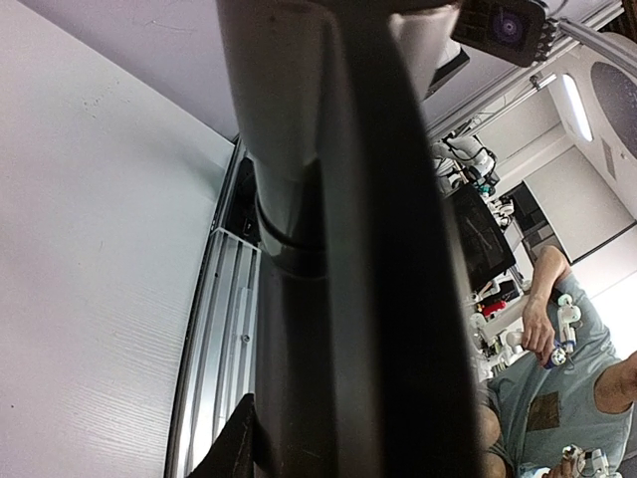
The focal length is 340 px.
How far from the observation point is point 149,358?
35.9cm

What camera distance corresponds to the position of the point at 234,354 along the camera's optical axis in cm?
44.1

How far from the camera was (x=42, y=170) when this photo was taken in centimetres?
35.7

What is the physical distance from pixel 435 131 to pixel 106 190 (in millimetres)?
660

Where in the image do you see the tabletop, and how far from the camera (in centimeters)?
(90, 249), 36.9 centimeters

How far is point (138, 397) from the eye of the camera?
321mm

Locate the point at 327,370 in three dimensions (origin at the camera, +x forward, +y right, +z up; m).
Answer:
(0.075, 0.004, -0.032)

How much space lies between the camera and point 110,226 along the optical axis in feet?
1.334

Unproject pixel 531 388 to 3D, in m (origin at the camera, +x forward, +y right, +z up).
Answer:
(0.788, 0.662, -0.465)

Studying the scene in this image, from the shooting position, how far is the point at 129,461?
271mm

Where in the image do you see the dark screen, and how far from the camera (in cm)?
(478, 234), 149.9 cm

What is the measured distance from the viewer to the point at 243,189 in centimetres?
61.4

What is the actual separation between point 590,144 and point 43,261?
538.5 centimetres

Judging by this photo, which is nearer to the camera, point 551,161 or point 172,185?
point 172,185

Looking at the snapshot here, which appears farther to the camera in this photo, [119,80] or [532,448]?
[532,448]

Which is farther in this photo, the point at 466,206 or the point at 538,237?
the point at 538,237

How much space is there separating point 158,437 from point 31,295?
21.5cm

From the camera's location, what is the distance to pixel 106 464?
9.86 inches

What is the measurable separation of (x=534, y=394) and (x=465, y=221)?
3.022 feet
